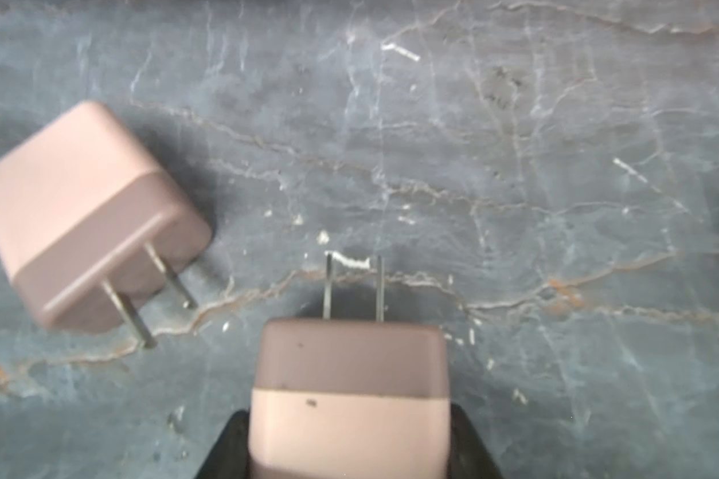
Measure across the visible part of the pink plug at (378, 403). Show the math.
True size ≈ 3.9 cm
Edge pixels: (251, 403), (449, 403)
Size in the image = 449 - 251 = 198 px
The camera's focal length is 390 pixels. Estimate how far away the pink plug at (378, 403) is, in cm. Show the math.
Depth = focal length · true size / size in the image = 390 · 3.9 / 198 = 7.7 cm
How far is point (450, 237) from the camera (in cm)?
11.5
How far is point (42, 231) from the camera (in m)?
0.09
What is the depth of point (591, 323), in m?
0.11
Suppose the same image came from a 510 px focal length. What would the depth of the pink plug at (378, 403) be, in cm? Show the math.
Depth = focal length · true size / size in the image = 510 · 3.9 / 198 = 10.0 cm
